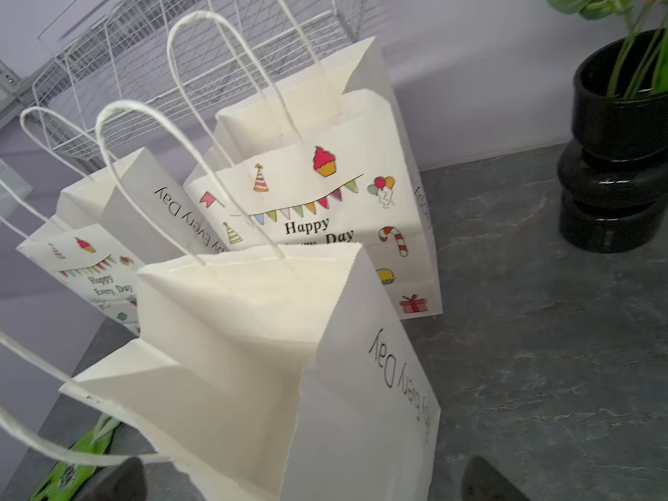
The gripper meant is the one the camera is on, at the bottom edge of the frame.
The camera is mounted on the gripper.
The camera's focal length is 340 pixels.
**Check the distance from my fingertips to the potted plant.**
0.388 metres.

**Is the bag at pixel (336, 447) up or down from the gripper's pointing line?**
Down.

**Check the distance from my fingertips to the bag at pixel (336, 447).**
0.082 metres.

